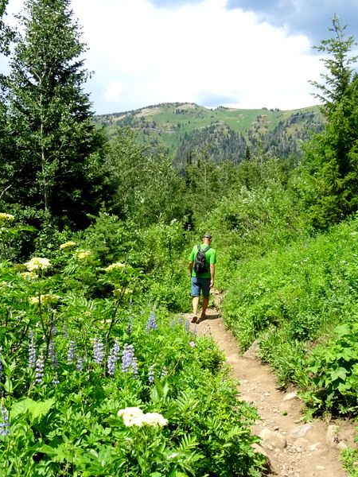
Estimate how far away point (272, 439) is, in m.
4.18
